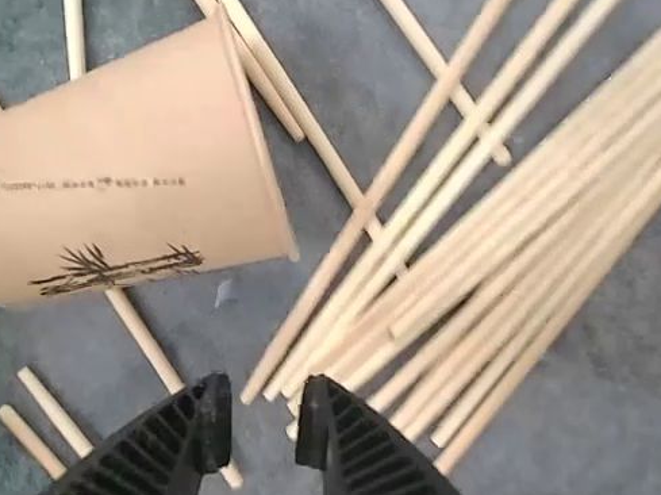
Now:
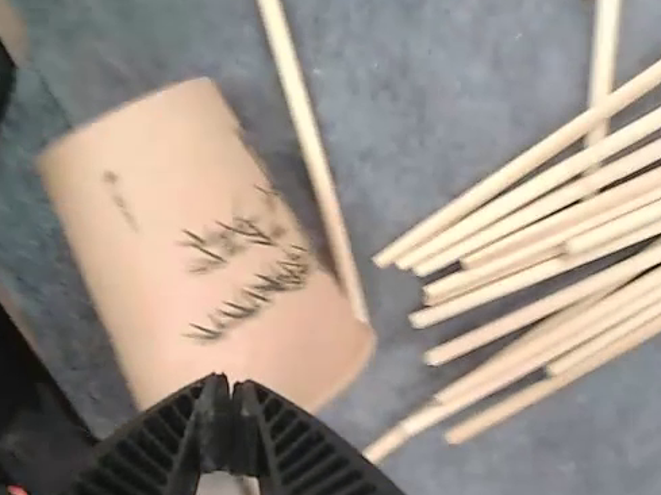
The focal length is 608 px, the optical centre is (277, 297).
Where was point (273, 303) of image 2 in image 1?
hidden
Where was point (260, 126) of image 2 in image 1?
[93, 309]
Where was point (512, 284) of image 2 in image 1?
[362, 373]
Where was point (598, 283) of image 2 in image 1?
[438, 348]
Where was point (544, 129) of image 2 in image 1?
[330, 236]
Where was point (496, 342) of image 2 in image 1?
hidden
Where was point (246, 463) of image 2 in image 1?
on the gripper
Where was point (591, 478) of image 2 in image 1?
out of view
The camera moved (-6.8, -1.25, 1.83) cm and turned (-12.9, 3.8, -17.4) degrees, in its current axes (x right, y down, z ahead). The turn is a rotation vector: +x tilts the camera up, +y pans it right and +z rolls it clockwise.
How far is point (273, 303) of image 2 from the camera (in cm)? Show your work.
Same point in image 1: hidden, so can't triangulate
Depth ≈ 16.0 cm
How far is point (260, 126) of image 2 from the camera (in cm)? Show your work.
Same point in image 1: (93, 309)
Lens distortion: small
Corrected for the turn = (93, 309) rotated by (12.9, -3.8, 17.4) degrees = (68, 105)
Shift in x = 68 − 260 = -192 px
Pixels from centre = 68 − 277 = -209 px
Depth = (focal length × move right − pixels from centre × move ahead) / shift = (608 × (-6.8) − (-209) × 1.83) / (-192) = (-4134.4 − (-382.47)) / (-192) = -3751.93 / (-192) = 19.5 cm
